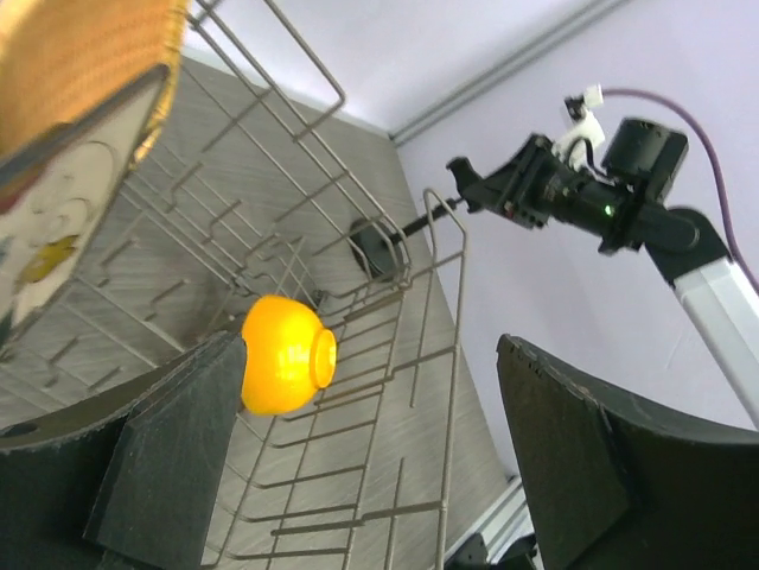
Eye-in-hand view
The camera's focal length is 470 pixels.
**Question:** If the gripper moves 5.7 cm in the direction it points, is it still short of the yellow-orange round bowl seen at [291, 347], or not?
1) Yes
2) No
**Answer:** 1) Yes

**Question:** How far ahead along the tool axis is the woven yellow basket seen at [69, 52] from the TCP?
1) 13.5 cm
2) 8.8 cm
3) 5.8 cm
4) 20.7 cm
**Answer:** 4) 20.7 cm

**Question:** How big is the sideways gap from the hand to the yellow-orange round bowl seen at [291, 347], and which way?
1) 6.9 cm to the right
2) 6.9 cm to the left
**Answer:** 2) 6.9 cm to the left

